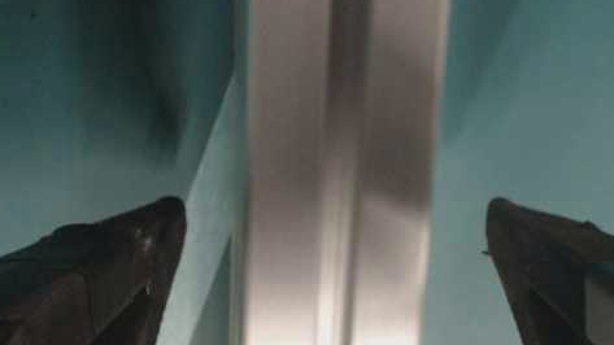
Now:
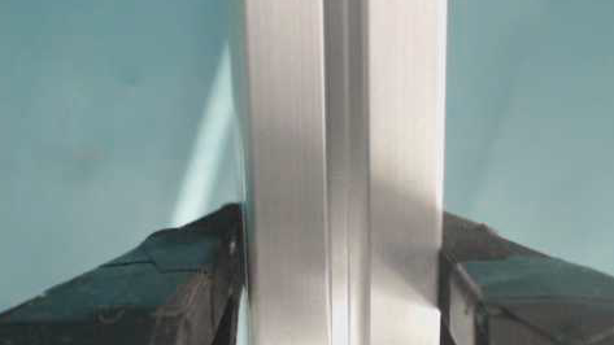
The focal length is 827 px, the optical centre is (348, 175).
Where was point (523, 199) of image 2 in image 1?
out of view
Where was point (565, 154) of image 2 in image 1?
out of view
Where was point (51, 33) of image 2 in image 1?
out of view
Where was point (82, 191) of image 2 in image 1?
out of view
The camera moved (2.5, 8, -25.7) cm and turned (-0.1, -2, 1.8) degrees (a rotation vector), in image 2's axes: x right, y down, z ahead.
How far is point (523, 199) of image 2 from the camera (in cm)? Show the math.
Match in image 1: out of view, so can't triangulate
Estimated depth ≈ 47.8 cm
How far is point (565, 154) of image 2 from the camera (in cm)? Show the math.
Match in image 1: out of view, so can't triangulate
Estimated depth ≈ 47.4 cm
